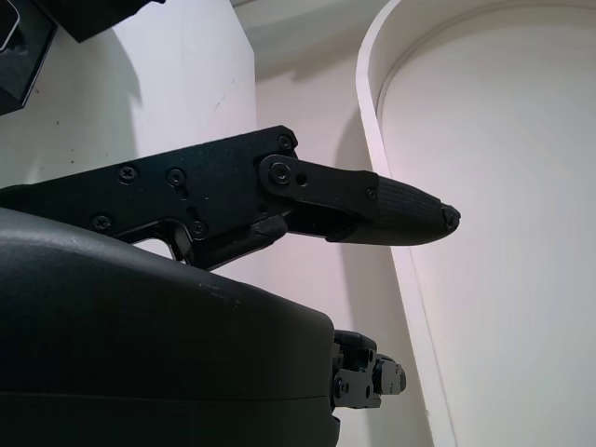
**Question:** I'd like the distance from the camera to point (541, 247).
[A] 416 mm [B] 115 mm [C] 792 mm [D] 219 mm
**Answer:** [C] 792 mm

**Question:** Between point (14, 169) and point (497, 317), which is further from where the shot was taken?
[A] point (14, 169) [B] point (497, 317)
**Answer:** [B] point (497, 317)

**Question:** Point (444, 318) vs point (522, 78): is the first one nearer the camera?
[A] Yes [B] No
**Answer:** [A] Yes

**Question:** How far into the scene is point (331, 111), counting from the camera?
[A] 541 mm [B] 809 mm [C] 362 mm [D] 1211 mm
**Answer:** [D] 1211 mm

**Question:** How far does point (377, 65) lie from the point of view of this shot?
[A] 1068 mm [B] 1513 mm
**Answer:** [A] 1068 mm

